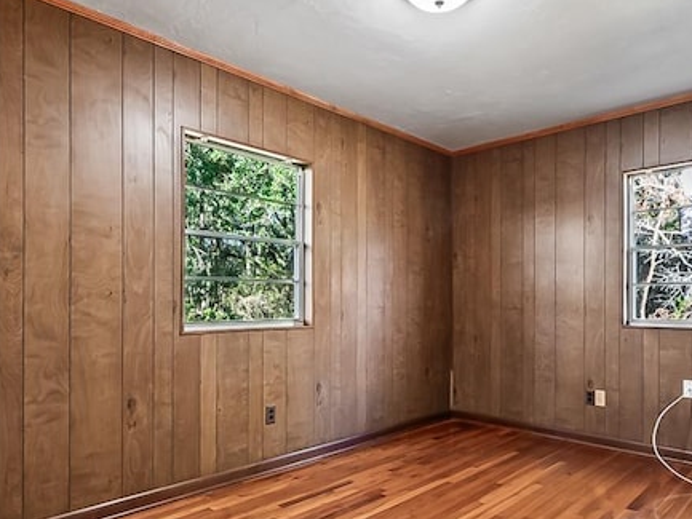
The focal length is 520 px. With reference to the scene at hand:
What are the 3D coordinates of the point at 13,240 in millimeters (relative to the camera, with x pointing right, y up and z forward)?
(-1463, 75, 2517)

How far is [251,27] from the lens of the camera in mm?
2812

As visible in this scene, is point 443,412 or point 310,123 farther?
point 443,412

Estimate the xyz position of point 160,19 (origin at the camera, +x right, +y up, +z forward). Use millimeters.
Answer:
(-899, 1179, 2784)

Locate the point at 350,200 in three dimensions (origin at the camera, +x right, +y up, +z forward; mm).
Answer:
(54, 438, 3988)

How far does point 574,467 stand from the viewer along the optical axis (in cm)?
320

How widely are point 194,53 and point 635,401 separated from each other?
3.64 m

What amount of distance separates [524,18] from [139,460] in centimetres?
298

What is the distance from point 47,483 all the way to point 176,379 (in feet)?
2.42

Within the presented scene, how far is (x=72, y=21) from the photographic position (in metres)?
2.73

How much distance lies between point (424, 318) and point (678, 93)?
8.28 feet

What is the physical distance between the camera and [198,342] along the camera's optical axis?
3.09 meters

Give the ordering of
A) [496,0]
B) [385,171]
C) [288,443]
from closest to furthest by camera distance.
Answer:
[496,0] < [288,443] < [385,171]

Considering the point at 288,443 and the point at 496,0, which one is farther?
the point at 288,443

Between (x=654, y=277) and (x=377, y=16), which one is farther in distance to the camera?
(x=654, y=277)

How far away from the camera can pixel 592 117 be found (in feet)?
12.4

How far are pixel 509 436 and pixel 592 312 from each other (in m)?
1.19

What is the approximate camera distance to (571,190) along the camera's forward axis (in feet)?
12.9

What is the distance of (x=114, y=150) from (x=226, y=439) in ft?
5.65

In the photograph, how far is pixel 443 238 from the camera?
15.5ft

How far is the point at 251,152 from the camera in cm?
346

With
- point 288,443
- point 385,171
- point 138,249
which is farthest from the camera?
point 385,171

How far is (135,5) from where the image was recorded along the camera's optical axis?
267 cm
